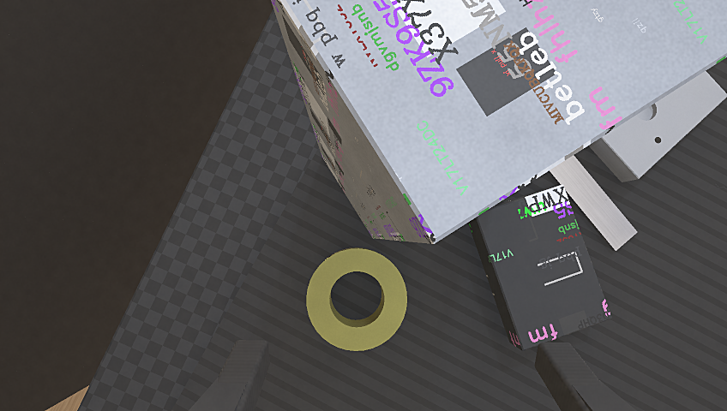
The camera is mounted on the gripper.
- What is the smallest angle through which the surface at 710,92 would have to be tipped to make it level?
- 0°.
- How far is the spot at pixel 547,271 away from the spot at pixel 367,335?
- 113mm.
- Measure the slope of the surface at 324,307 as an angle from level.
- 0°.
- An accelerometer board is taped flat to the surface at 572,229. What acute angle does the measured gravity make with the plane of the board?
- 90°.
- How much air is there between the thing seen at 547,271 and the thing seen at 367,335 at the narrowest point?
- 53mm.
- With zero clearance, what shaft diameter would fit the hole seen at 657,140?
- 4mm.
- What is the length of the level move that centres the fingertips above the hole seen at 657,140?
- 203mm.
